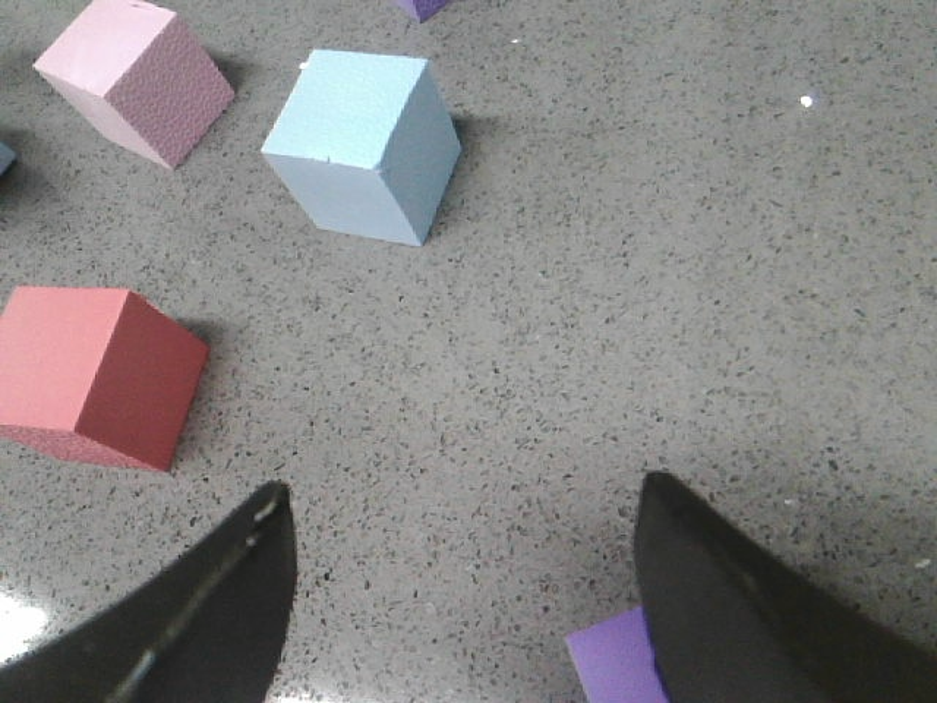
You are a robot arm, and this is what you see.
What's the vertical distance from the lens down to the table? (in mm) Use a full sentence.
The camera is 281 mm above the table.
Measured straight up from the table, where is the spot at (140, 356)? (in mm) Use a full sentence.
Measured up from the table, the spot at (140, 356) is at 41 mm.
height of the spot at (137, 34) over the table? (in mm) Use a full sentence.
The spot at (137, 34) is 60 mm above the table.
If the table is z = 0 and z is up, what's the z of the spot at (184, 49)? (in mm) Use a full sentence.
Measured up from the table, the spot at (184, 49) is at 44 mm.
